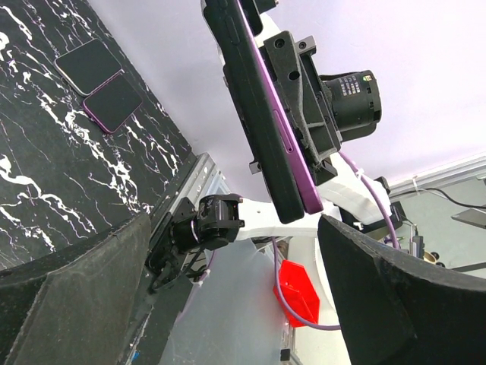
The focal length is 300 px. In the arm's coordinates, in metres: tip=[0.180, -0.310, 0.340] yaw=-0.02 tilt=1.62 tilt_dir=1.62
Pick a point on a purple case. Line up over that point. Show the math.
Purple case: at (292, 163)
Where the gripper would land: (233, 221)
Offset right in the image ~ -0.014 m, ignoring height (the point only appears right of the landing spot because of the viewpoint)
Offset up in the image ~ 0.005 m
Image right, in the arm's axes = (cos(yaw), sin(yaw)) = (cos(-0.02), sin(-0.02)) = (1.000, -0.020)
Image up, in the arm's axes = (-sin(yaw), cos(yaw)) = (0.020, 1.000)
Move = offset right * image right + offset up * image up = -0.014 * (1.000, -0.020) + 0.005 * (0.020, 1.000) = (-0.014, 0.005) m
Goal = tip + move = (0.180, -0.310) + (-0.014, 0.005) = (0.166, -0.305) m
Distance to move = sqrt((-0.014)**2 + 0.005**2) = 0.015 m
Lined up already (within 0.02 m)? 0.015 < 0.02, so yes
